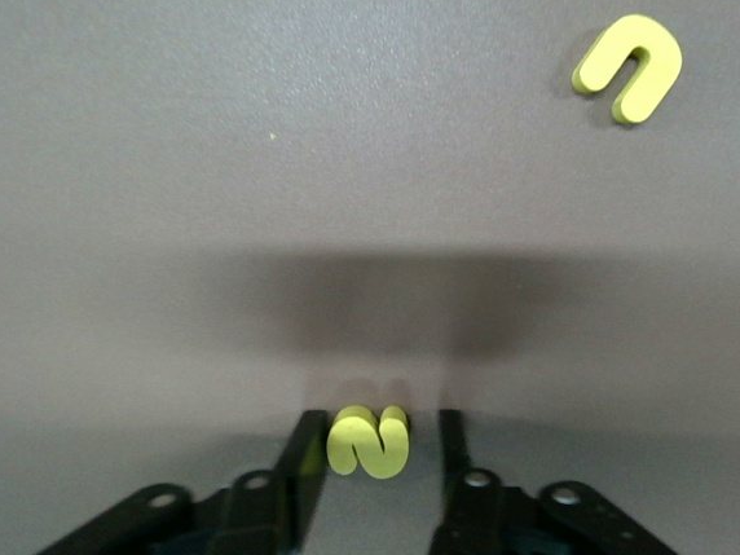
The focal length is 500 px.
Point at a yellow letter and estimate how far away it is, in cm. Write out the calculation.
Pixel: (355, 441)
Opposite edges: (328, 440), (408, 443)
Size in pixels = sqrt((408 - 328)^2 + (443 - 440)^2) = 80 px
True size ≈ 2.4 cm
Depth = focal length * true size / size in pixels = 500 * 2.4 / 80 = 15.0 cm
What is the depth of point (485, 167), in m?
0.144
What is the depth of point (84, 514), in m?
0.157
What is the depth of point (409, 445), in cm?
15.7
